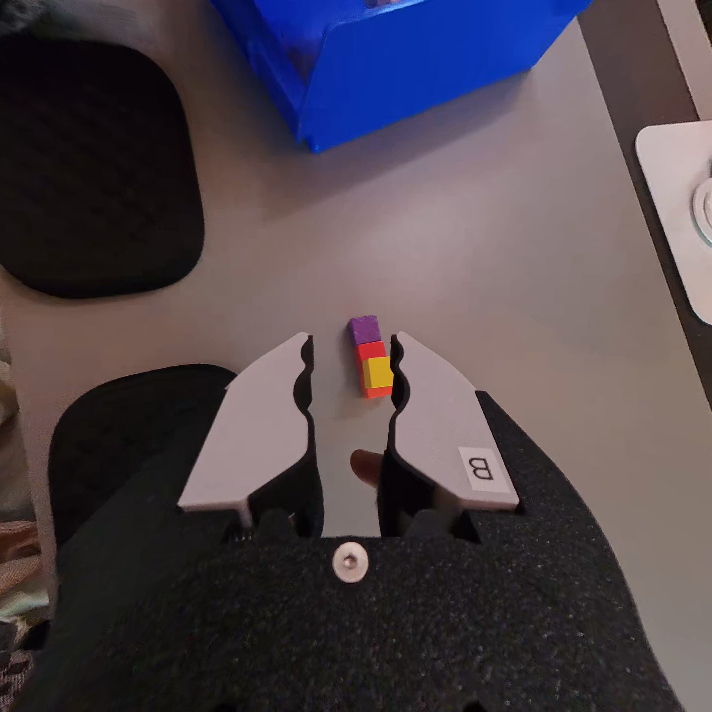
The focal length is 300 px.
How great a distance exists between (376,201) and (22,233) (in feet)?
0.809

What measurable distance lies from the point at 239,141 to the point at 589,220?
1.103 feet

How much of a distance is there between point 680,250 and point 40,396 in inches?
22.59

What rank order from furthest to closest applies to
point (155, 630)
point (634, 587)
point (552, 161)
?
point (552, 161) > point (634, 587) > point (155, 630)

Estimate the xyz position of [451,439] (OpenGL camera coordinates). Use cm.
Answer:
(2.5, -2.2, -7.8)

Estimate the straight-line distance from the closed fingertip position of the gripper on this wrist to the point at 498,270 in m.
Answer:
0.197

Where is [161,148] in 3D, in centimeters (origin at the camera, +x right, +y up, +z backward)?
(-14.2, 15.1, -21.8)

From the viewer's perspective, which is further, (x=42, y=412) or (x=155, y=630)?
(x=42, y=412)

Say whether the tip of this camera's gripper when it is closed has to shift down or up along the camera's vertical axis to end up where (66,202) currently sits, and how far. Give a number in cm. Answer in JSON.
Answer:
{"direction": "up", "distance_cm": 9.3}

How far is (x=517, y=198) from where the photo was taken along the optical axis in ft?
0.942

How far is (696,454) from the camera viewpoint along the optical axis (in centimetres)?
28.7

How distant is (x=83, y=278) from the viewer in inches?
7.69

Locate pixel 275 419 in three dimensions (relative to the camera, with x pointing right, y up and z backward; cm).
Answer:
(-2.2, -1.8, -8.2)

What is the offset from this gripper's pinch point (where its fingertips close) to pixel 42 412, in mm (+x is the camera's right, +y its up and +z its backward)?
(-202, -45, -49)

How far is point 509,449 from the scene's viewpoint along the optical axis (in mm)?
75

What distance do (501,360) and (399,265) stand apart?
0.122 metres

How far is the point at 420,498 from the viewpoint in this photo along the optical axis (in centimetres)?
6.9

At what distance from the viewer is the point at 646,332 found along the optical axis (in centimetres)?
29.5

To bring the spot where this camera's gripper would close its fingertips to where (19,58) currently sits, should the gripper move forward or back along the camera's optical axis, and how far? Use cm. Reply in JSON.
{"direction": "forward", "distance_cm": 5.7}

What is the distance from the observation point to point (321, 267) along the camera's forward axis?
0.243 m

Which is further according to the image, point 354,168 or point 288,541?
point 354,168

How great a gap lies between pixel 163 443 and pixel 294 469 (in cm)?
16.2

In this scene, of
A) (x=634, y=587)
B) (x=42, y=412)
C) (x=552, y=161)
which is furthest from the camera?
(x=552, y=161)

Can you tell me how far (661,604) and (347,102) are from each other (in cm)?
48.2

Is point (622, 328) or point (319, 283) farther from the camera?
point (622, 328)

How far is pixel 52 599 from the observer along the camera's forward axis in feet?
0.584

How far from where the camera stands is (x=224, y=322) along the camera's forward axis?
0.733 feet
